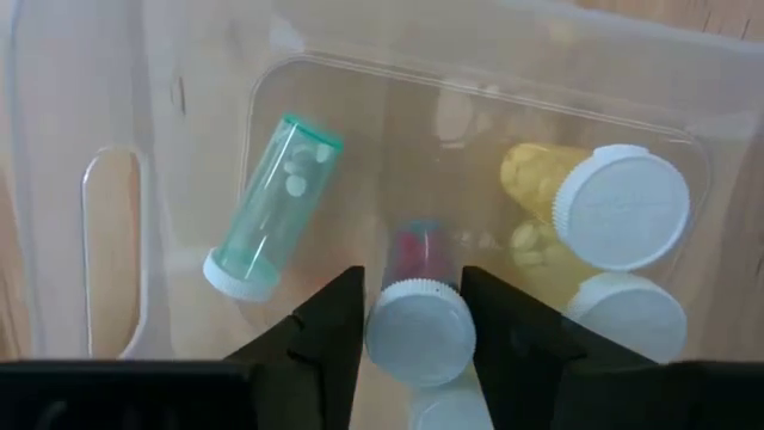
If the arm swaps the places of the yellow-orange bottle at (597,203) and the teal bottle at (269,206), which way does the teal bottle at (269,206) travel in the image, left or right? Right.
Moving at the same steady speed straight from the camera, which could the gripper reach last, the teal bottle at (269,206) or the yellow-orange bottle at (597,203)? The teal bottle.
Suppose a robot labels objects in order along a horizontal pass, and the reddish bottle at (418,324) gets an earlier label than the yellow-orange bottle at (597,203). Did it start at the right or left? Left.
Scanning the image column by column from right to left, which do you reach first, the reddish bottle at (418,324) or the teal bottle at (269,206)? The reddish bottle.
